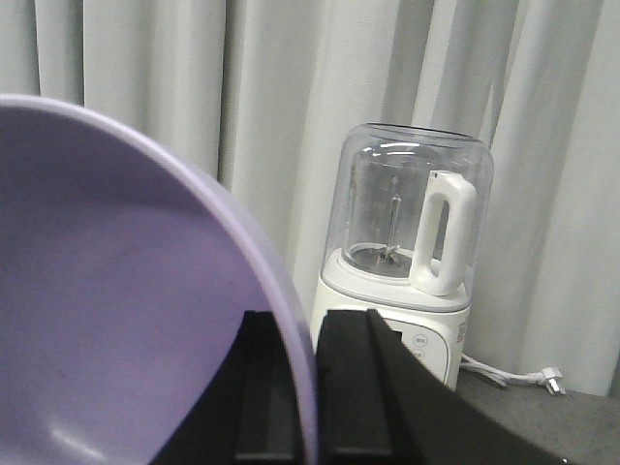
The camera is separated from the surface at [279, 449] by 0.070 m.
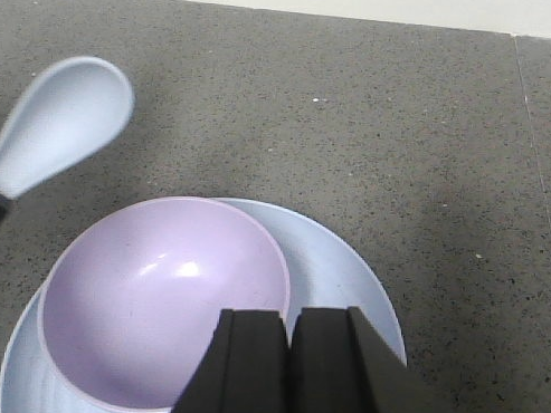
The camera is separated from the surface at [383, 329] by 0.327 m.
